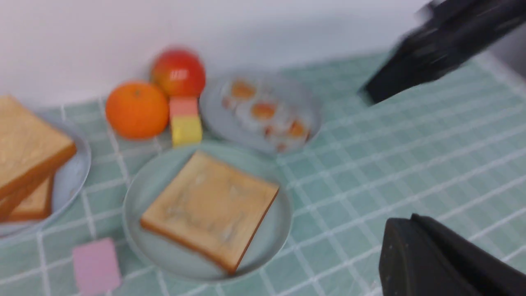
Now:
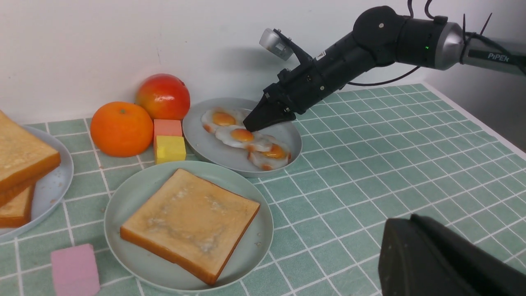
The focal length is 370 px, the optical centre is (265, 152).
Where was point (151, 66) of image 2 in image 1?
[163, 41]
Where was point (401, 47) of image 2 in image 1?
moved
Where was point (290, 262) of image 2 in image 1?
[310, 247]
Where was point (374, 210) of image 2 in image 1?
[397, 188]
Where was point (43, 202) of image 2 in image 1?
[63, 192]
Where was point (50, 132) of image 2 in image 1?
[65, 114]
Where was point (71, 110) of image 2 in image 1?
[85, 91]
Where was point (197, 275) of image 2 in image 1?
[217, 265]
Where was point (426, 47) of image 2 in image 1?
moved
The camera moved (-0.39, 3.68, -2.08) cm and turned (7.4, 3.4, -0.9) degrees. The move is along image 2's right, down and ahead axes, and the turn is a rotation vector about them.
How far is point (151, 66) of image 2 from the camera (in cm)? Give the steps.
Same point in image 1: (163, 41)
Lens distortion: small
Corrected for the turn = (163, 41) rotated by (-7.4, -3.4, 0.9) degrees = (144, 88)
Shift in y = 88 - 66 = 22 px
Pixels from centre = 88 - 152 = -64 px
Depth = (focal length × move down - pixels from centre × move ahead) / shift = (370 × 3.68 - (-64) × (-2.08)) / 22 = (1361.6 - 133.12) / 22 = 1228.48 / 22 = 55.8 cm
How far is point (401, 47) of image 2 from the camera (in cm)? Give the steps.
Same point in image 1: it moved, so can't triangulate
Estimated depth ≈ 45.5 cm
